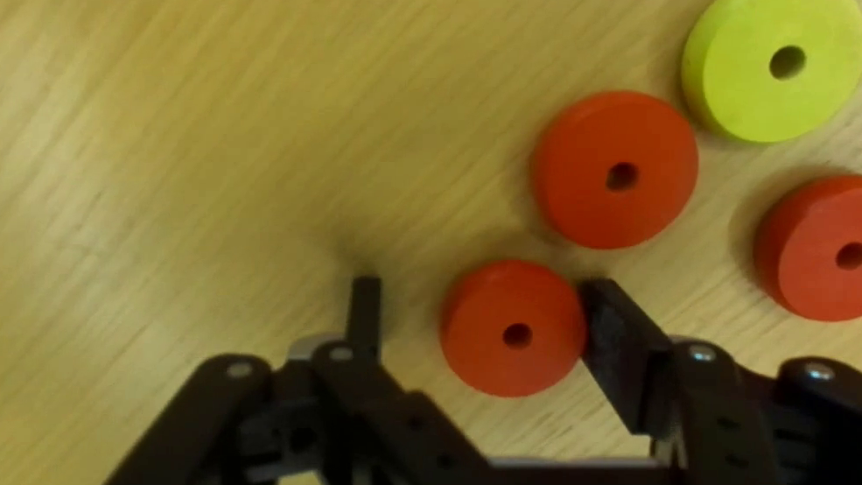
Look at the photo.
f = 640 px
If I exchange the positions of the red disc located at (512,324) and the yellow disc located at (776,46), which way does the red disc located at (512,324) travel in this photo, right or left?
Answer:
right
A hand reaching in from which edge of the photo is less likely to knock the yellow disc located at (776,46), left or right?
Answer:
left
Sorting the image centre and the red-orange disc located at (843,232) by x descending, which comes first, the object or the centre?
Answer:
the object
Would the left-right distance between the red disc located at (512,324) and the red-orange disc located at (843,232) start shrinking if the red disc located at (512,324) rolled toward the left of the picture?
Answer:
no
